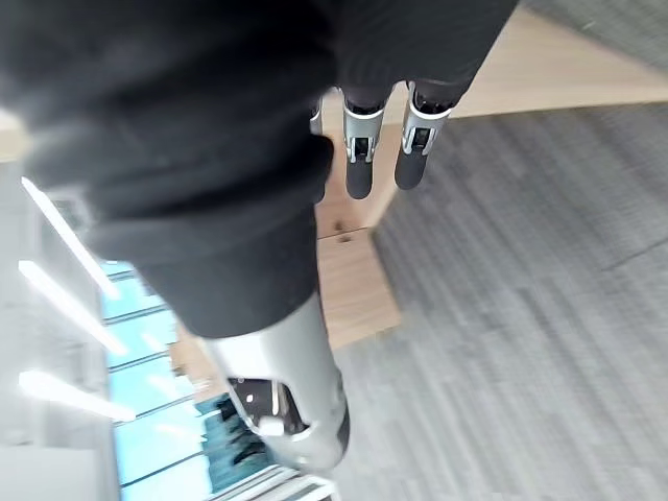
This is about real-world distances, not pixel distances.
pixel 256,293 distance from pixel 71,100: 1.8 in
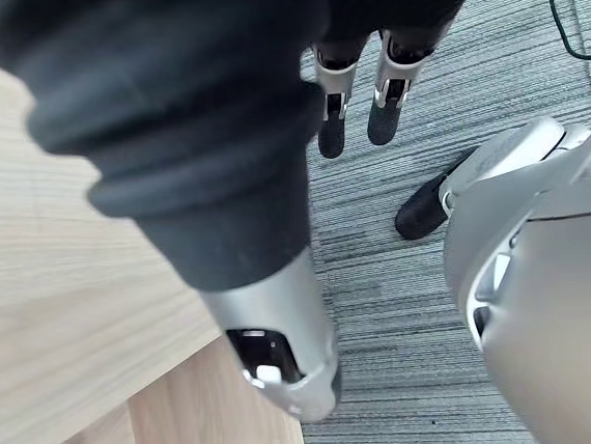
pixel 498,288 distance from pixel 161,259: 11.0 in
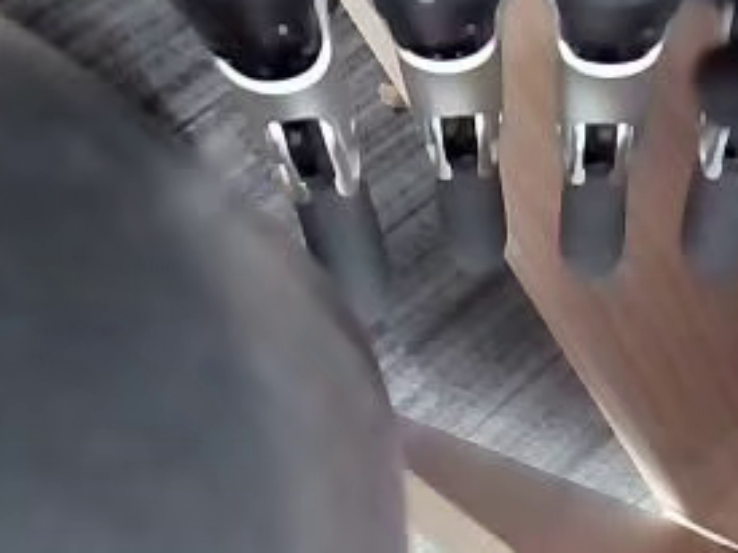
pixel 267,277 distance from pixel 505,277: 22.6 in
